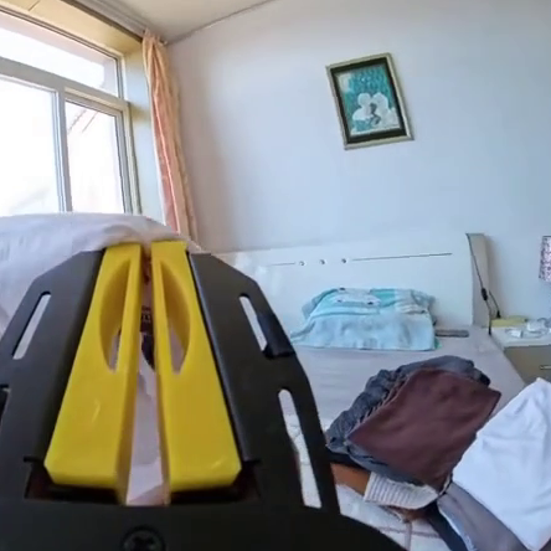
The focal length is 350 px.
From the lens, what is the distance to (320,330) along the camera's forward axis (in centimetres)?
203.4

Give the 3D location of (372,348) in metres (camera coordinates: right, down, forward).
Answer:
(0.534, 0.374, 1.870)

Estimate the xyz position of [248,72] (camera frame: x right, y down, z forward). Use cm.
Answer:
(-11.5, -160.2, 254.9)

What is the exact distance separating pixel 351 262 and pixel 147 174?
66.47 inches

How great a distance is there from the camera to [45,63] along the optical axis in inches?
73.98

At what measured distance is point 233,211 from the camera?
8.861 ft

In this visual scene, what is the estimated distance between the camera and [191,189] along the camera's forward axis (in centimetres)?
276.2

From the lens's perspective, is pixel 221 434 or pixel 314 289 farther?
pixel 314 289

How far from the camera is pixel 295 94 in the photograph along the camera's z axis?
2.47m

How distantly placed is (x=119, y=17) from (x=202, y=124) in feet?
3.71

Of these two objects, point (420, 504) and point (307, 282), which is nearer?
point (420, 504)

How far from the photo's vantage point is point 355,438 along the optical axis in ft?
2.36

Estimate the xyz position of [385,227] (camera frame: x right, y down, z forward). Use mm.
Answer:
(749, -313, 2359)

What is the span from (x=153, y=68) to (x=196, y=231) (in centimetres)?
140.4

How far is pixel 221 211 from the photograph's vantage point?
2.73 m

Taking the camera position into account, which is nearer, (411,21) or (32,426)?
(32,426)

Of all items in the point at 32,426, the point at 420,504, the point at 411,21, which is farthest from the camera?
the point at 411,21

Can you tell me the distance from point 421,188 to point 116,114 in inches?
92.45

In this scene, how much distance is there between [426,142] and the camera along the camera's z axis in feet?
7.31

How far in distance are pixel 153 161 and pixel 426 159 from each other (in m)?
1.99

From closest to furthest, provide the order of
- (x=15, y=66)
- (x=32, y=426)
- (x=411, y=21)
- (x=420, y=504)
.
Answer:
(x=32, y=426)
(x=420, y=504)
(x=15, y=66)
(x=411, y=21)

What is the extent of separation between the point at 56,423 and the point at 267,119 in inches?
109.03

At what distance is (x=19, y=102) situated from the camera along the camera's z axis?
163.6 cm
